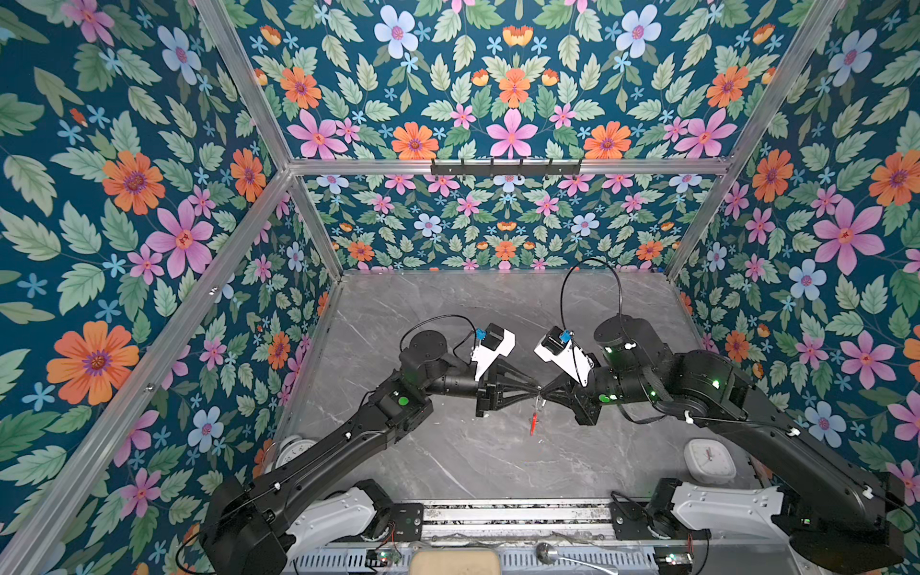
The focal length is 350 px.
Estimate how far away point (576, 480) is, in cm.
81.3
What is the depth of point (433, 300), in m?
1.15
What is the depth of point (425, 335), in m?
0.54
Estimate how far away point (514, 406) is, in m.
0.59
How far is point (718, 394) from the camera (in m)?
0.40
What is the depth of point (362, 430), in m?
0.50
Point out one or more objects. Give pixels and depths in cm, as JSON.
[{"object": "aluminium base rail", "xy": [593, 521], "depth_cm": 76.7}]
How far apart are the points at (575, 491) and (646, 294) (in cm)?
67.8
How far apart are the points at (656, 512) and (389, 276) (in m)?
1.00
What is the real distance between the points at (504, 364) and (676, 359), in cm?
26.0
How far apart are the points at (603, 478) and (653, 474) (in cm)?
12.1
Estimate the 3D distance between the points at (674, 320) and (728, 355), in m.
0.17
